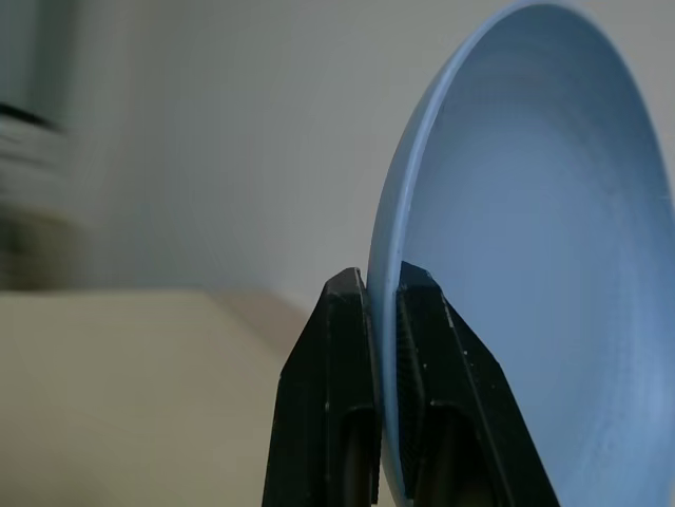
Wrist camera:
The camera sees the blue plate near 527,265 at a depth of 5.9 inches.
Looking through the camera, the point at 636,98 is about 6.3 inches away.
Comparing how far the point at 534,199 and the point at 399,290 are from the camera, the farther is the point at 534,199.
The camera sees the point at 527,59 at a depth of 5.0 inches.
